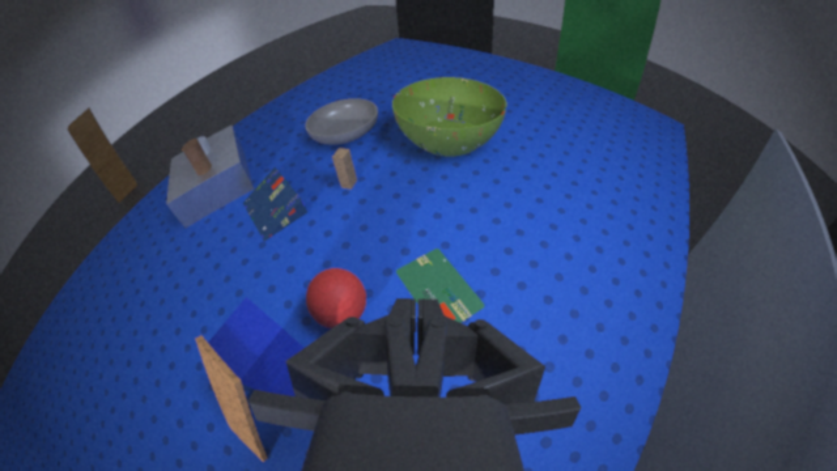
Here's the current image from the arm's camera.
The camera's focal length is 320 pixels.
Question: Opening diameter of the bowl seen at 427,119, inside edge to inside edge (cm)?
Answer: 16.2 cm.

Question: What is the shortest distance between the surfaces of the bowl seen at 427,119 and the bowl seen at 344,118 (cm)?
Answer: 3.9 cm.

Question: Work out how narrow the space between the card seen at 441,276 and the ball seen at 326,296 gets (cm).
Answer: 4.4 cm.

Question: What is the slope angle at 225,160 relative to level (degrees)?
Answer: 1°.

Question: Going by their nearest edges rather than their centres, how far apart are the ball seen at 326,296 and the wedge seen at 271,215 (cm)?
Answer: 12.3 cm.

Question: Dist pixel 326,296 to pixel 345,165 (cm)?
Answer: 19.1 cm.

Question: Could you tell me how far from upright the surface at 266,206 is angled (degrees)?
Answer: 70°.

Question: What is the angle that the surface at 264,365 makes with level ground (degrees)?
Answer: 90°.

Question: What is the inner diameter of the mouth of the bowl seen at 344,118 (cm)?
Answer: 11.7 cm.

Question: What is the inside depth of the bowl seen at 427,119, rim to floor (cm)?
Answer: 6.4 cm.

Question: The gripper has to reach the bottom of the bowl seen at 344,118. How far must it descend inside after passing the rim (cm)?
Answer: 3.0 cm.

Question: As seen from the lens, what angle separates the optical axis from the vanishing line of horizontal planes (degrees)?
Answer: 51°.

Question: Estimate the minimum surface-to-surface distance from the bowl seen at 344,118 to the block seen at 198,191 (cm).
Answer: 11.4 cm.

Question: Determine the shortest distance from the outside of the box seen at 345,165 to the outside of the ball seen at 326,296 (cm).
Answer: 14.8 cm.

